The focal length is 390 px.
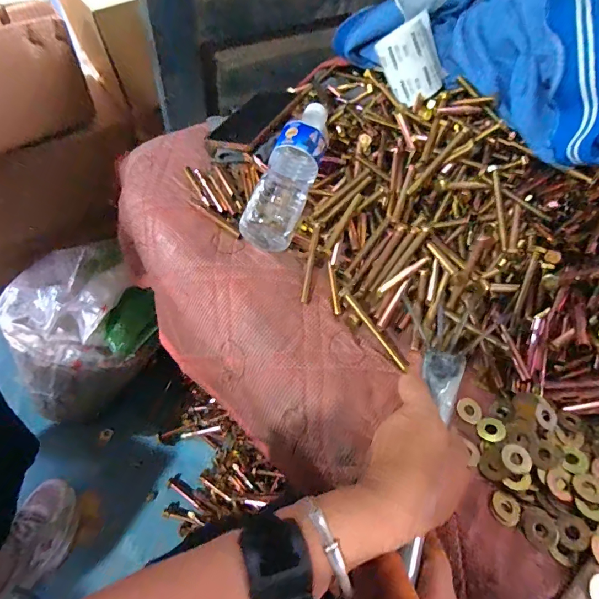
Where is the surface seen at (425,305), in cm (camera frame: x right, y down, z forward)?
(13.9, 0.7, 43.0)

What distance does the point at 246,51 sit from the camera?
0.686m

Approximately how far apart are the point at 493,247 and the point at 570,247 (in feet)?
0.260

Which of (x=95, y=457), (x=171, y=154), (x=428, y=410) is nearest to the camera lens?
(x=428, y=410)

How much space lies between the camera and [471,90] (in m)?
0.490

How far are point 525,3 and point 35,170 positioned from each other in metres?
0.768

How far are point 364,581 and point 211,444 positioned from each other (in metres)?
0.569

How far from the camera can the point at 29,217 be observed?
736 millimetres

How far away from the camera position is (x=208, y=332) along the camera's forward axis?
0.437 metres

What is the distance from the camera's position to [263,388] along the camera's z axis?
407mm

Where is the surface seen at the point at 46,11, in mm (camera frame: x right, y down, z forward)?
(-375, -427, 580)

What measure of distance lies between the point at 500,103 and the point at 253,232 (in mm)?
341

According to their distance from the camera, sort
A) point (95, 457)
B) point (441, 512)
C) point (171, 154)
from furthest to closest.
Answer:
point (95, 457) → point (171, 154) → point (441, 512)

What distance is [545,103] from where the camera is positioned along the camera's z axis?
438 millimetres

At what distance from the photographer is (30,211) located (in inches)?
28.82

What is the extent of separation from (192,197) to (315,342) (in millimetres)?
252

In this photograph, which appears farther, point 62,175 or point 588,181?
point 62,175

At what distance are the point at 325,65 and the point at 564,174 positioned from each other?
1.332 feet

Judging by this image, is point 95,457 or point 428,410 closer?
point 428,410

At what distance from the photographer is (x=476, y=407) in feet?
1.250

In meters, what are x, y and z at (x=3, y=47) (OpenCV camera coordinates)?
(-0.421, -0.359, 0.557)

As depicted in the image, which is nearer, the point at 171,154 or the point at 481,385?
the point at 481,385

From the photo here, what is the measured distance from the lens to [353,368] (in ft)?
1.290
